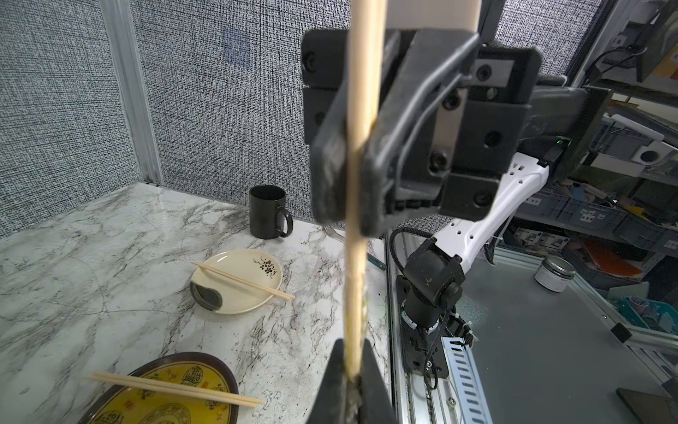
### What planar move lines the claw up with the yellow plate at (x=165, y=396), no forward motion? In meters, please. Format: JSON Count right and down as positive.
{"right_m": -0.209, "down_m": 0.208}

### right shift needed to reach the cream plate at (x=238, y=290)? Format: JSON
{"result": false}

